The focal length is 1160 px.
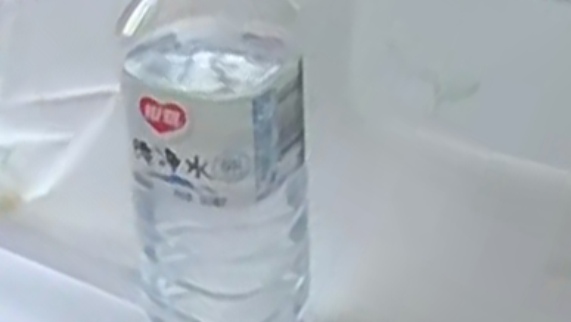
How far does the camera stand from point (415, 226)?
1.620 ft

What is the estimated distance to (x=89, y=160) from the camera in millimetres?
549

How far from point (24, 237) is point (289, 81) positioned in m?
0.24

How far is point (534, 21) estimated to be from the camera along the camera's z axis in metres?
0.46

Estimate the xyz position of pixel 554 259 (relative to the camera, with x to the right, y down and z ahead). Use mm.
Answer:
(104, 38, 458)

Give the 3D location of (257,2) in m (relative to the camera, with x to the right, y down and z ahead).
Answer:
(-0.010, -0.059, 0.434)

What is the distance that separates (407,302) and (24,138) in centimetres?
21.9

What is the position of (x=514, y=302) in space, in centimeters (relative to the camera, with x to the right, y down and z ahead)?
(9.0, 5.5, 46.5)

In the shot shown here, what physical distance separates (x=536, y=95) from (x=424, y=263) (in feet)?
0.28

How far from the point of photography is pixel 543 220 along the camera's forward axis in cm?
46.0

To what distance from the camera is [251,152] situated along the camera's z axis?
40.9cm

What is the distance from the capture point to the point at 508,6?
460mm

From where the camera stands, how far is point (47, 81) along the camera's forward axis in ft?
1.95

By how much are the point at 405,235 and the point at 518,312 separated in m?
0.06

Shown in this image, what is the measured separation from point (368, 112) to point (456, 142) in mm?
40

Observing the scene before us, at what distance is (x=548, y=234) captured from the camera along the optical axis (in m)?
0.46

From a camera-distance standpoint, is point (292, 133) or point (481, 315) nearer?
point (292, 133)

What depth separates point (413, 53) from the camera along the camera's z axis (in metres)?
0.50

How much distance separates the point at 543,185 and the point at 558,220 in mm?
15

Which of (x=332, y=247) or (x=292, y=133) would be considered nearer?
(x=292, y=133)
